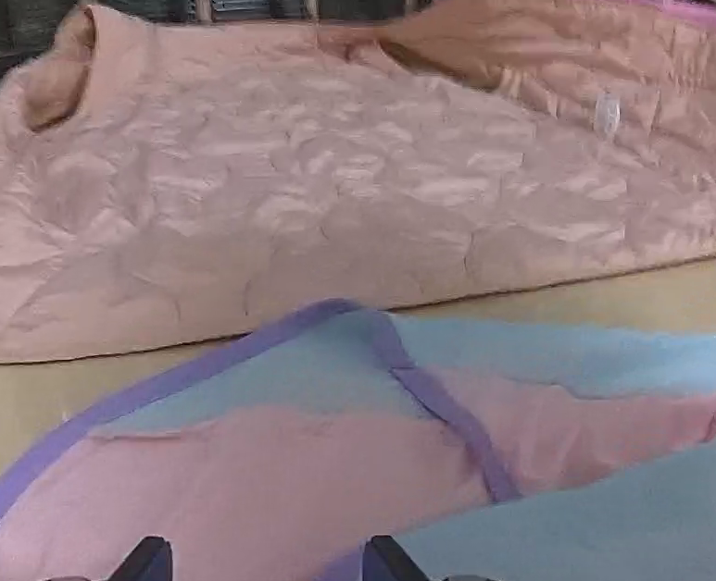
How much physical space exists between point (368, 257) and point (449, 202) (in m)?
0.099

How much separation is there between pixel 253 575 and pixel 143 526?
4.4 cm

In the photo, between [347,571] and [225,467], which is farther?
[225,467]

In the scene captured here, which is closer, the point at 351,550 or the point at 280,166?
the point at 351,550

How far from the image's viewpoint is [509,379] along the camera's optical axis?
0.290 m

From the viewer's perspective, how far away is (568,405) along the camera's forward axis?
0.274m

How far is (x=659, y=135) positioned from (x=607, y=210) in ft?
0.787

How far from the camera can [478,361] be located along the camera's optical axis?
29.9 centimetres

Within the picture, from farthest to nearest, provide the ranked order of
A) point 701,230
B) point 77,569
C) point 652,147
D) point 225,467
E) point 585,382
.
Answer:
point 652,147 → point 701,230 → point 585,382 → point 225,467 → point 77,569

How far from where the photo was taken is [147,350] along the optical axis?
0.303 meters

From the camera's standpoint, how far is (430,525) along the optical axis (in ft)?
0.664

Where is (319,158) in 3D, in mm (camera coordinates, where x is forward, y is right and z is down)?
(500, -27, -97)

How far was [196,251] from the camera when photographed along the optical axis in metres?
0.361

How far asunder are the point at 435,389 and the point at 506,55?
0.553 m

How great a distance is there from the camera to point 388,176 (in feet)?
1.573

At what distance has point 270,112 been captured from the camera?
1.979 feet

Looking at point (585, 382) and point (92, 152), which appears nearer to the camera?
point (585, 382)

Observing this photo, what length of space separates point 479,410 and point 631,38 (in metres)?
0.583

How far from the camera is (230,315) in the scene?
31.9 centimetres

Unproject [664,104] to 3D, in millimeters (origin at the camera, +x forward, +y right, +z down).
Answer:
(656, 322, -201)

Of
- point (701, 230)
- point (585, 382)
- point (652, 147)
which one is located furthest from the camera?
point (652, 147)

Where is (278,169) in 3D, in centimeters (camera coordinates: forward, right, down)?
(48.3, -5.5, -8.6)

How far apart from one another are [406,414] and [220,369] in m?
0.080
